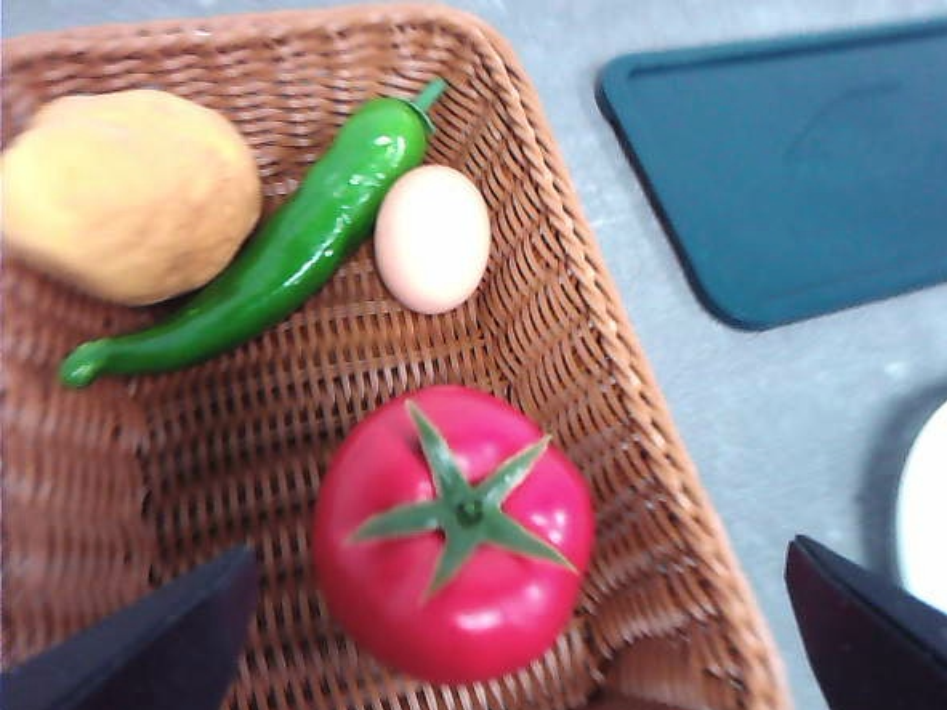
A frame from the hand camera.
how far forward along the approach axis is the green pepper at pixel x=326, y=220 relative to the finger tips about 0.177 m
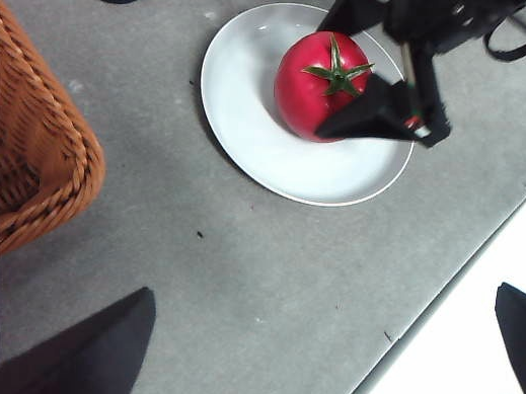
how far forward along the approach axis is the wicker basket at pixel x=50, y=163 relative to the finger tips about 0.156 m
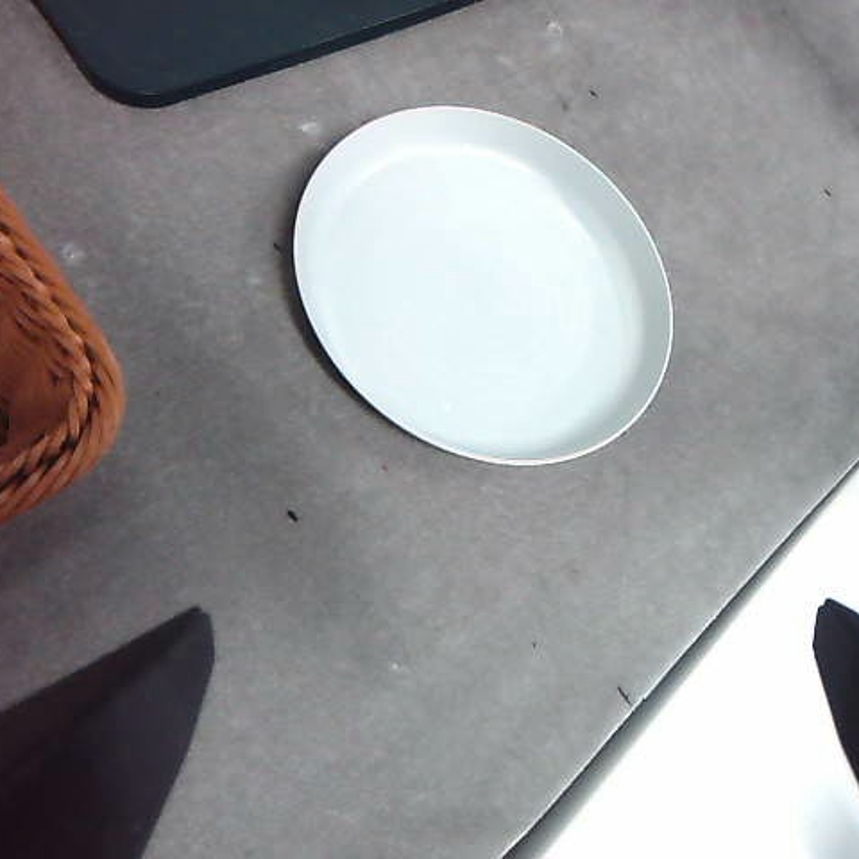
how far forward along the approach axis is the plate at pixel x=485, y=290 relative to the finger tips about 0.288 m
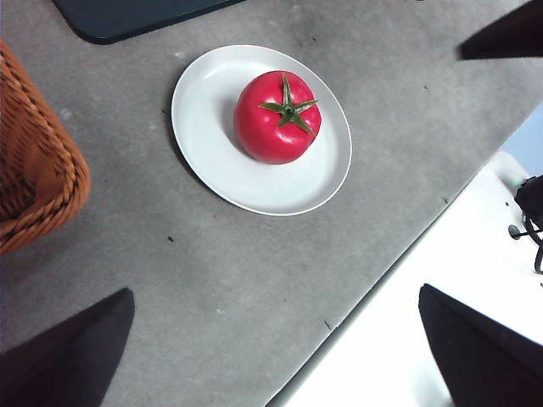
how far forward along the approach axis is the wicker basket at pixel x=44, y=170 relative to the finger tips about 0.153 m
